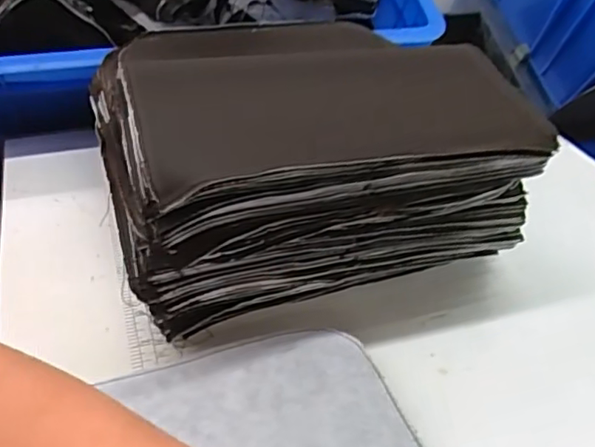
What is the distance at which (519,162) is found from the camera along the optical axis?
0.365 metres

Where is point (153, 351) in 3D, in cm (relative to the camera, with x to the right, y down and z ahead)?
(-8.9, 7.9, 36.1)

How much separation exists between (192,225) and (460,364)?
19.0cm

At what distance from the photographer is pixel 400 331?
38.8 centimetres

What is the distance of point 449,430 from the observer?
0.329m

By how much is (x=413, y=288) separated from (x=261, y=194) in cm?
15.6

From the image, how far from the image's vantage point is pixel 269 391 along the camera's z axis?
1.090 ft

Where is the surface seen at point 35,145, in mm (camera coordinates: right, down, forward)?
(-245, -73, 542)

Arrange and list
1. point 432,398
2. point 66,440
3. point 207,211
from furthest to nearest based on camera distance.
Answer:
point 432,398 > point 207,211 > point 66,440

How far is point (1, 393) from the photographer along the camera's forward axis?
0.223 m

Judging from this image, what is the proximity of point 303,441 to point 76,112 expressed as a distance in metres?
0.387

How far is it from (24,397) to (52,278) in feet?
0.631

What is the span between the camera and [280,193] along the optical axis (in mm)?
317

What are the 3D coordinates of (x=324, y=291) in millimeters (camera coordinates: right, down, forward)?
(18, 45, 392)

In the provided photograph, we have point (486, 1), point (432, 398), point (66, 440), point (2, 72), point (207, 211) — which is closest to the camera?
point (66, 440)

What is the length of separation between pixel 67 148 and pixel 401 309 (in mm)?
346

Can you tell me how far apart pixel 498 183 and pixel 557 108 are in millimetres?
557

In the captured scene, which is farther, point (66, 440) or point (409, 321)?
point (409, 321)

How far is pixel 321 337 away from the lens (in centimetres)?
35.9

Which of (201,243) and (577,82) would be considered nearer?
(201,243)

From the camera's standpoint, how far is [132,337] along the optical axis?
14.52 inches

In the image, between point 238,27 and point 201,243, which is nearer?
point 201,243

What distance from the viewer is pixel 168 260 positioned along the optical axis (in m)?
0.320
